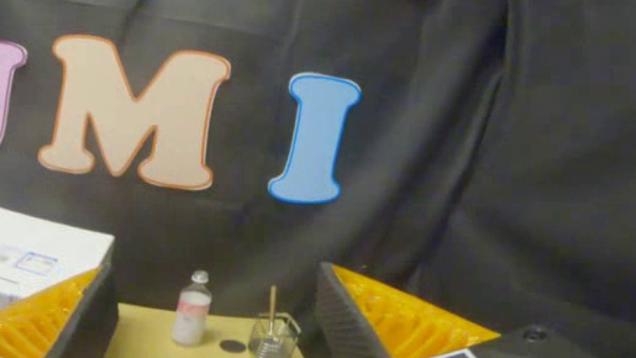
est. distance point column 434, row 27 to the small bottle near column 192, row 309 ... 87.2 cm
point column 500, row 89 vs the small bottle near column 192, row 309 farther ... point column 500, row 89
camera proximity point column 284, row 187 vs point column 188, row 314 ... point column 188, row 314
